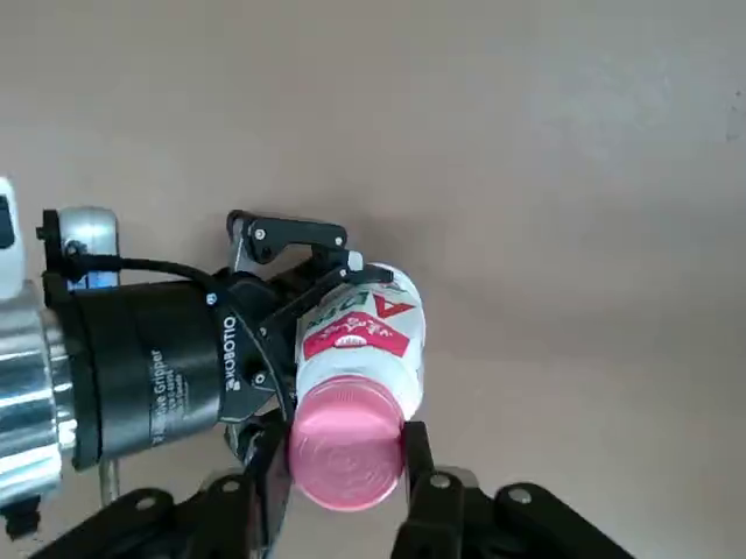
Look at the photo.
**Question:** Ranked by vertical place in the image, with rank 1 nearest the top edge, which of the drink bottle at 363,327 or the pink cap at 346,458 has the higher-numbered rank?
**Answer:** The pink cap.

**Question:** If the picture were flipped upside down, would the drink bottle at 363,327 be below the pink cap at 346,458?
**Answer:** Yes.

